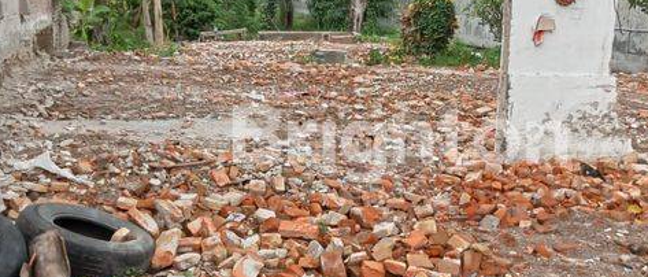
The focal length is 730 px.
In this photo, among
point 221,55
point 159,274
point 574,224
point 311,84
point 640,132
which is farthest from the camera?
point 221,55

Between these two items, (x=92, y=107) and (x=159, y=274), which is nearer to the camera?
(x=159, y=274)

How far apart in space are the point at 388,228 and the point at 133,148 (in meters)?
2.58

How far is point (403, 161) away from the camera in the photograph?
6.20 m

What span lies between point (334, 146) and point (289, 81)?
4.20m

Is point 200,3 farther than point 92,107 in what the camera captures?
Yes

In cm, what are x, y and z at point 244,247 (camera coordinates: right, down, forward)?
(-44, 62, 422)

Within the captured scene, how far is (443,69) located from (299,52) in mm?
3331

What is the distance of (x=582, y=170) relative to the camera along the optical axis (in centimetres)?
597

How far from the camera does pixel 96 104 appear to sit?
8.17m

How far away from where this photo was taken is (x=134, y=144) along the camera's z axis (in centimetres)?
625

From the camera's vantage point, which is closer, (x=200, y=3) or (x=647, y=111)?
(x=647, y=111)

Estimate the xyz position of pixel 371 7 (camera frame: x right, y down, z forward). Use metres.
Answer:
(1.67, -4.52, 25.36)

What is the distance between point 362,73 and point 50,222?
324 inches

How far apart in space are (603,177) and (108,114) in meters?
4.88

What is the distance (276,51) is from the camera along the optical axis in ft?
51.7

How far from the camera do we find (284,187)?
5.26 m

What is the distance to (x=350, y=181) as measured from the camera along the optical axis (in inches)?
219

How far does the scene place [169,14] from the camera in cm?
2250

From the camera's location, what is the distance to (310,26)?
26.4 metres

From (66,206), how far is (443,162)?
10.1 feet

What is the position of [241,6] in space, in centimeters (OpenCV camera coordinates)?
(-267, -435, 2461)

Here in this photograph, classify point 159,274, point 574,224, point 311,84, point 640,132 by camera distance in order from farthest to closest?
point 311,84 → point 640,132 → point 574,224 → point 159,274
